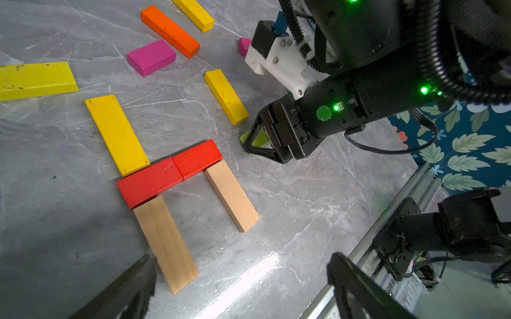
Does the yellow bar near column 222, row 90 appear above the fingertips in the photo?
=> Yes.
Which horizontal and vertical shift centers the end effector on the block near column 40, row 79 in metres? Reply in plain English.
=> Relative to where the gripper currently aims, the block near column 40, row 79 lies 0.216 m left and 0.075 m up.
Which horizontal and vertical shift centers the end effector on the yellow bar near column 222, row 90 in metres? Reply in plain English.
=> Relative to where the gripper currently aims, the yellow bar near column 222, row 90 lies 0.040 m left and 0.053 m up.
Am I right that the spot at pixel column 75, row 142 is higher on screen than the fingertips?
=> Yes.
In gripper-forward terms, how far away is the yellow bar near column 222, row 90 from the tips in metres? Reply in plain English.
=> Looking down the gripper's axis, the fingertips are behind the yellow bar near column 222, row 90 by 0.241 m.
